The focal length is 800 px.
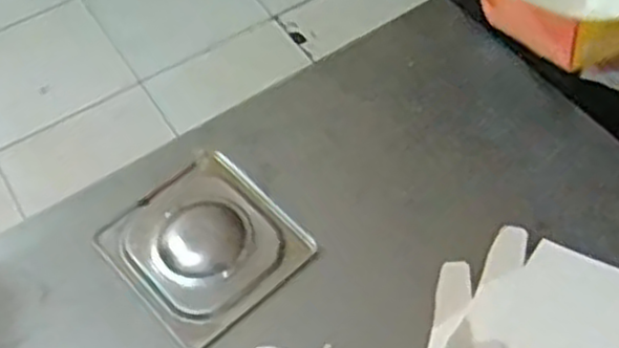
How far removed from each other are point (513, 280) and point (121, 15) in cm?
162.0

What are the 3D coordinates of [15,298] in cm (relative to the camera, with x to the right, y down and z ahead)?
(-29.4, 12.4, 80.3)

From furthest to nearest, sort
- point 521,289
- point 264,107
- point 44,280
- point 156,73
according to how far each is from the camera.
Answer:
point 156,73 → point 264,107 → point 44,280 → point 521,289

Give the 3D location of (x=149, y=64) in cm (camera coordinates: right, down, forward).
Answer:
(-41.7, -28.5, 208.6)

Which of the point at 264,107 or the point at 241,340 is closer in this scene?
the point at 241,340

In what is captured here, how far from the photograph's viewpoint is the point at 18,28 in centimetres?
205.9

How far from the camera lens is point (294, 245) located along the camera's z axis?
2.640 feet

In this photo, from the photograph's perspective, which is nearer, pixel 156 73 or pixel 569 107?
pixel 569 107

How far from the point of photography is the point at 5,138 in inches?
79.64

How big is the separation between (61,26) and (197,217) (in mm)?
1451

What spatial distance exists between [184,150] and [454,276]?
332 millimetres

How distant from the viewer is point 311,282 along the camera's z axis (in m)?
0.789

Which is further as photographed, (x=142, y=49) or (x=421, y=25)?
(x=142, y=49)

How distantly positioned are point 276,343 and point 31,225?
283 millimetres

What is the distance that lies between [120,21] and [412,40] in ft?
4.573

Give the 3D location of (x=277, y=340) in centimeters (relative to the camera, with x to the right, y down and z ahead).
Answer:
(-3.0, 15.6, 75.5)

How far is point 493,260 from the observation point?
759 mm

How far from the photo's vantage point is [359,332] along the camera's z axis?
0.770 meters

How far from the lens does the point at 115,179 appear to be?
33.73 inches

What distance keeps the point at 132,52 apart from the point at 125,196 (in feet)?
4.337

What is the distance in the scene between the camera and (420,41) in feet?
2.878

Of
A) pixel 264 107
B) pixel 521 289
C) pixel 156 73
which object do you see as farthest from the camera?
pixel 156 73

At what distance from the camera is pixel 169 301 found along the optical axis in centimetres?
78.4
